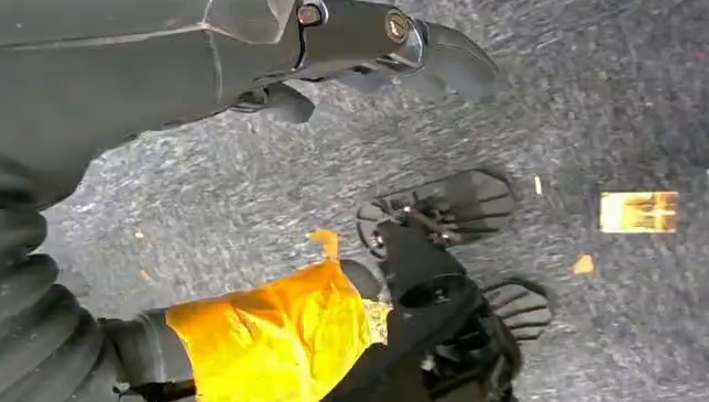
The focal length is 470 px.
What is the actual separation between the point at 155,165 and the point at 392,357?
2.515ft

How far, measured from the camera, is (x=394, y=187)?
0.712 meters

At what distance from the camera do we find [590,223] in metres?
0.612

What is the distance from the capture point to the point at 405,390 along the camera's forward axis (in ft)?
0.777

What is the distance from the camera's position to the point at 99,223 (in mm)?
989

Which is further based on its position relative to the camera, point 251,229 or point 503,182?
point 251,229

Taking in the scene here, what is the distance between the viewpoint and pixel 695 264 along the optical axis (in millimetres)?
575

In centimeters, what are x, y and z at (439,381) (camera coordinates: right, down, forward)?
(5.0, 10.5, 26.9)

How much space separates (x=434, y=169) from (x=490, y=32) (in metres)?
0.197

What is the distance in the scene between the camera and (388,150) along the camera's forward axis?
2.299 ft

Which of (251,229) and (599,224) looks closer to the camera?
(599,224)

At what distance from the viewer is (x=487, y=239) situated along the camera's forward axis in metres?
0.674

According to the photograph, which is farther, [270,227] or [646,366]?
[270,227]

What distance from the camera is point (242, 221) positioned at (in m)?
0.843

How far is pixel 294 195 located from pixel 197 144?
0.664ft

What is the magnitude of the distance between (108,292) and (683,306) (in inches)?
41.95

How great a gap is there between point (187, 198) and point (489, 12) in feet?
1.976

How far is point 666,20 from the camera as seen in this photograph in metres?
0.522

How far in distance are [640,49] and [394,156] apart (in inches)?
13.37

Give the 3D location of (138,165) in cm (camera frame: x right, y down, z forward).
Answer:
(-40.5, -6.6, 90.6)

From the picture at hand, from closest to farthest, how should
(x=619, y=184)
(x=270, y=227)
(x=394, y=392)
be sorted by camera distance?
(x=394, y=392), (x=619, y=184), (x=270, y=227)

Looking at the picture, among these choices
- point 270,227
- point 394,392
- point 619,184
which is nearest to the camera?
point 394,392

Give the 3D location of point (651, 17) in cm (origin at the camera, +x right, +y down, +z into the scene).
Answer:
(34.2, -21.2, 52.7)
